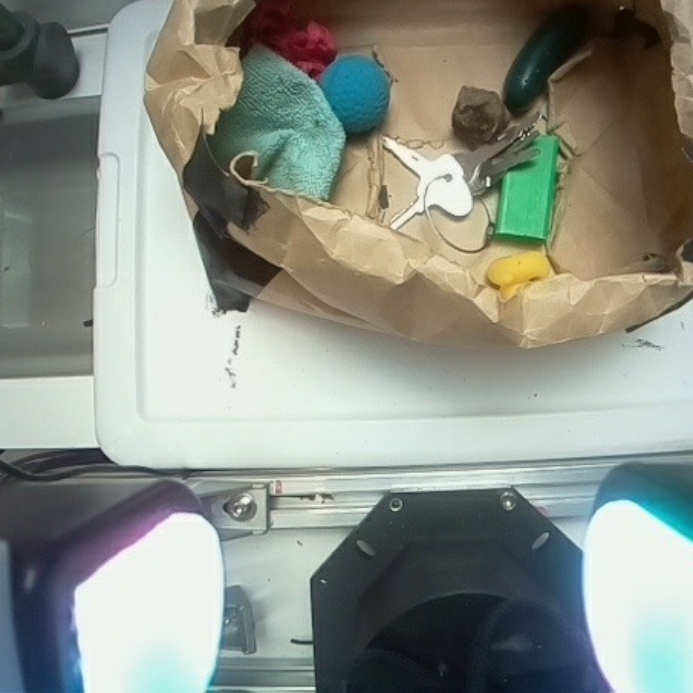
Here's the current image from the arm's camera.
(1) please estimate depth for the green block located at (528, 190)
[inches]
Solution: roughly 11.2 inches
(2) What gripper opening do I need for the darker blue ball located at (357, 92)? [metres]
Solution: roughly 0.036 metres
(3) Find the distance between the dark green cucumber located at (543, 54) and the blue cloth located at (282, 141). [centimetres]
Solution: roughly 15.7 centimetres
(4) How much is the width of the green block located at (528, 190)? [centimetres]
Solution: roughly 3.2 centimetres
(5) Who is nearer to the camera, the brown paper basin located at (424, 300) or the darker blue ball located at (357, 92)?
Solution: the brown paper basin
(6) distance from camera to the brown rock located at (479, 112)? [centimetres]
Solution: roughly 27.4 centimetres
